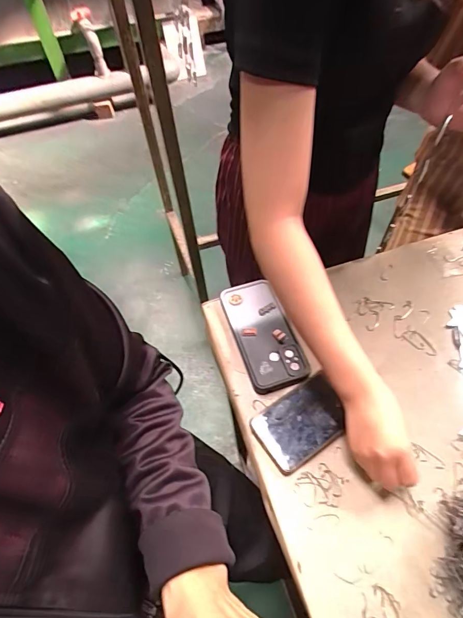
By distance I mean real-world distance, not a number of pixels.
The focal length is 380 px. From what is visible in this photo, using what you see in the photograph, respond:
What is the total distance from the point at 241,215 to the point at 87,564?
50.1cm

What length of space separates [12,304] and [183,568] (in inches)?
8.01

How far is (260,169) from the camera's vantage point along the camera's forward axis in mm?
416

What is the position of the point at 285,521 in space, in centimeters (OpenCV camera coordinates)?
(6.2, 23.5, 39.4)

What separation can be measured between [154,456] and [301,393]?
0.719ft

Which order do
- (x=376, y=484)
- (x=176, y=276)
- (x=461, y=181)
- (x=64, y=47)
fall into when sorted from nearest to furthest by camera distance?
(x=376, y=484) → (x=461, y=181) → (x=176, y=276) → (x=64, y=47)

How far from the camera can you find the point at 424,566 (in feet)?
1.159

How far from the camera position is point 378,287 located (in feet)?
1.865

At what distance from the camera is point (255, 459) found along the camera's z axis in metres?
0.433

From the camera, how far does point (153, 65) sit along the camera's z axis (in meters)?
0.665

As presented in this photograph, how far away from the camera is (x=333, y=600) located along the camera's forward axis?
0.345 m

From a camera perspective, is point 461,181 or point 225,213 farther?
point 461,181

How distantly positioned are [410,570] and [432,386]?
0.217 metres

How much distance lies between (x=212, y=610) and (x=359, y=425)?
22.8cm

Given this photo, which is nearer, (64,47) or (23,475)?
(23,475)

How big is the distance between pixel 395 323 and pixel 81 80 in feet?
7.522

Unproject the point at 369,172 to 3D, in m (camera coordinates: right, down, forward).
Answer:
(0.210, -0.200, 0.562)

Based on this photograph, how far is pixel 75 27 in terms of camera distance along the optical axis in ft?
6.690

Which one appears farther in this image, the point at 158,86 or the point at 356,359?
the point at 158,86

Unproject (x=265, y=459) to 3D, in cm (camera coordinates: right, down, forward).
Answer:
(4.3, 18.0, 43.2)

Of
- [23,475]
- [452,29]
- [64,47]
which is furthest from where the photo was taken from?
[64,47]

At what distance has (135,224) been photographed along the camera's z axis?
177.6cm

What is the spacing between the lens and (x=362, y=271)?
58.6 centimetres
